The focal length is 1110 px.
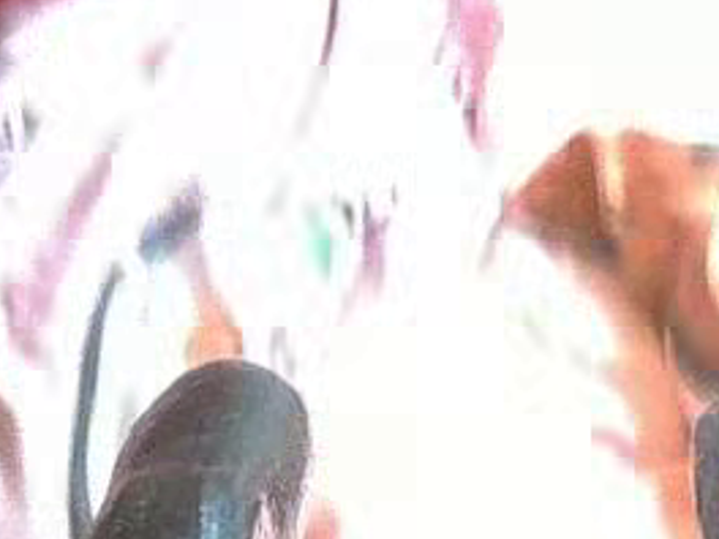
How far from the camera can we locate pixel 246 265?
0.375m

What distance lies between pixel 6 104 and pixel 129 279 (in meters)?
0.082

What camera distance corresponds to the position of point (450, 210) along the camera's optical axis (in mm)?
391

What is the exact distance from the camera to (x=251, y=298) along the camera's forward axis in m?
0.371

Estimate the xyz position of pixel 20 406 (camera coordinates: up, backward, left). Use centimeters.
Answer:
(-4.2, -33.5, 10.3)

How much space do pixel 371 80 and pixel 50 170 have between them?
13.4 cm

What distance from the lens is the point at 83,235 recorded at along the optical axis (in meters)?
0.363

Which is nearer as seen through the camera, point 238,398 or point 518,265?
point 238,398

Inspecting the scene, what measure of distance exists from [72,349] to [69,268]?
2.8 cm

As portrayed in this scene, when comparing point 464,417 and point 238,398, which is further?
point 464,417

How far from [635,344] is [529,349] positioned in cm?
3.3

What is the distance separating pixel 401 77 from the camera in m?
0.452

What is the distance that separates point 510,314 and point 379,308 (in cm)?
4.7

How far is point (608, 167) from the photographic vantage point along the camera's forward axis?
35.2 cm

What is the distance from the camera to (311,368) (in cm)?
36.0

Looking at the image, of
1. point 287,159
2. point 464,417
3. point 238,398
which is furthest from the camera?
point 287,159

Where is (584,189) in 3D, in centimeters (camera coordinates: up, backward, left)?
(2.6, -35.8, -7.4)

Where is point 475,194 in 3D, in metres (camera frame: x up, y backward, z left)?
(0.026, -0.393, -0.042)

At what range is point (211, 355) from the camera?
358mm

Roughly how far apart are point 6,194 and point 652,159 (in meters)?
0.212

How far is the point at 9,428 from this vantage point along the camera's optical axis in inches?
13.06

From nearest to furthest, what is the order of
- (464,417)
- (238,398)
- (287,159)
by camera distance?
1. (238,398)
2. (464,417)
3. (287,159)

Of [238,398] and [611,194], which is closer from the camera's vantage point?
[238,398]
